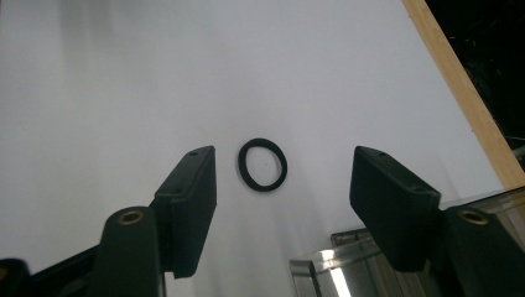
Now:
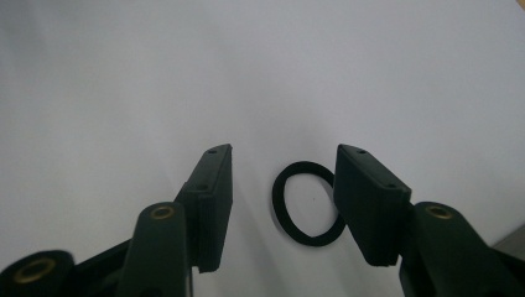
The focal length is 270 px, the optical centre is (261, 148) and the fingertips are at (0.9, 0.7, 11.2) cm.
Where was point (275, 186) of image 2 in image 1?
[240, 153]
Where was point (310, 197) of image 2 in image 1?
[263, 162]
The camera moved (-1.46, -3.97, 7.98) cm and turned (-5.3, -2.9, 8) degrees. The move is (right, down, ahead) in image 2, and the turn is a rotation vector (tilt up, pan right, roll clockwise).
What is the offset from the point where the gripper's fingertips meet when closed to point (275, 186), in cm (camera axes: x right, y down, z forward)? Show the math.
In image 1: (240, 153)
Lens distortion: small
Corrected for the turn = (240, 153) rotated by (5.3, 2.9, -8) degrees = (253, 130)
Disparity in y = 130 - 186 = -56 px
Pixels from centre = 130 - 148 = -18 px
Depth = (focal length × move down - pixels from centre × move ahead) / disparity = (270 × (-3.97) - (-18) × 7.98) / (-56) = (-1071.9 - (-143.64)) / (-56) = -928.26 / (-56) = 16.6 cm
Right of the camera = (x - centre x) × depth / focal length = (275 - 261) × 16.6 / 270 = 0.9 cm
Down from the camera = (y - centre y) × depth / focal length = (186 - 148) × 16.6 / 270 = 2.3 cm
From the fingertips = (right, down, depth) - fingertips = (0.9, 2.3, 16.6) - (0.9, 0.7, 11.2) = (0.0, 1.6, 5.4) cm
Between the fingers? no
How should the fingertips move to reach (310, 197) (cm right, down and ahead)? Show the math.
In image 1: (263, 162)
Lens distortion: small
Corrected for the turn = (263, 162) rotated by (5.3, 2.9, -8) degrees = (277, 136)
Disparity in y = 136 - 197 = -61 px
Pixels from centre = 136 - 148 = -12 px
Depth = (focal length × move down - pixels from centre × move ahead) / disparity = (270 × (-3.97) - (-12) × 7.98) / (-61) = (-1071.9 - (-95.76)) / (-61) = -976.14 / (-61) = 16.0 cm
Right of the camera = (x - centre x) × depth / focal length = (310 - 261) × 16.0 / 270 = 2.9 cm
Down from the camera = (y - centre y) × depth / focal length = (197 - 148) × 16.0 / 270 = 2.9 cm
From the fingertips = (right, down, depth) - fingertips = (2.9, 2.9, 16.0) - (0.9, 0.7, 11.2) = (2.0, 2.2, 4.8) cm
Between the fingers? no
